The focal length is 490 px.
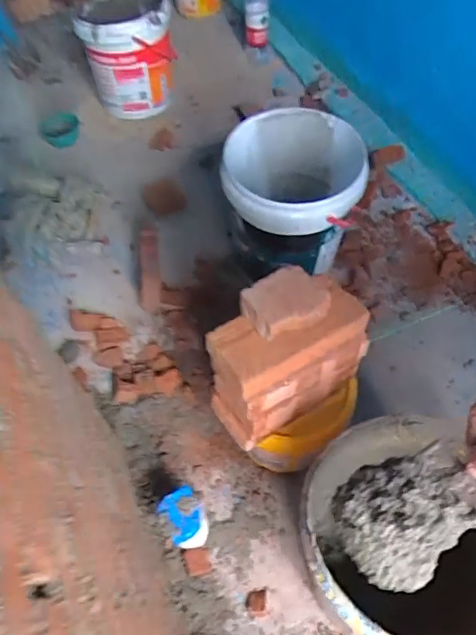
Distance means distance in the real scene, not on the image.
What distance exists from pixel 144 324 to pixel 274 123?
0.59 meters

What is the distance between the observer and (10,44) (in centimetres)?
167.7

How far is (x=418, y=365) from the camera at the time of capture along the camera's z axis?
1233mm

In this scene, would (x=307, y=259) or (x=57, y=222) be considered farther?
(x=57, y=222)

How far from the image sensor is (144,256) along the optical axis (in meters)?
1.24

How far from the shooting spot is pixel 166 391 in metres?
1.15

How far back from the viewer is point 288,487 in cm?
106.2

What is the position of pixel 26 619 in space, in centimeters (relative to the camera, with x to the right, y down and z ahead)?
(-13.8, 19.7, 31.2)

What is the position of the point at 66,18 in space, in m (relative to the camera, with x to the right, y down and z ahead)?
(-0.731, -1.271, 1.996)

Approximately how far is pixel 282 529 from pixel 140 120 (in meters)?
1.39

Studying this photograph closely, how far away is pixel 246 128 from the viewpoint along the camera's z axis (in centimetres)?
110.9

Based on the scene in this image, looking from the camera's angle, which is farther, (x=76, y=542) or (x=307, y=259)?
(x=307, y=259)

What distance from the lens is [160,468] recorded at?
1060 millimetres

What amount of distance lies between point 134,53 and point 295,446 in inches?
50.89

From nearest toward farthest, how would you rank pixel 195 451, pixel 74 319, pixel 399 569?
pixel 399 569 → pixel 195 451 → pixel 74 319

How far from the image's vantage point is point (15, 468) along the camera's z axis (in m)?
0.39

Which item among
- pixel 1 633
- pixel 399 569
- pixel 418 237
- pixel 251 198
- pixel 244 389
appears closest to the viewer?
pixel 1 633

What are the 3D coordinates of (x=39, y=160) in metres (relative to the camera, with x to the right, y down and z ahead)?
(-0.686, -0.542, 1.623)

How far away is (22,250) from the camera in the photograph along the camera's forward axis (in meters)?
1.28

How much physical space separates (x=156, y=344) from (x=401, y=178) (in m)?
0.89

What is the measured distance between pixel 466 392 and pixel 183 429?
654mm

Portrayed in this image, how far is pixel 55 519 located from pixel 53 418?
15.1 cm
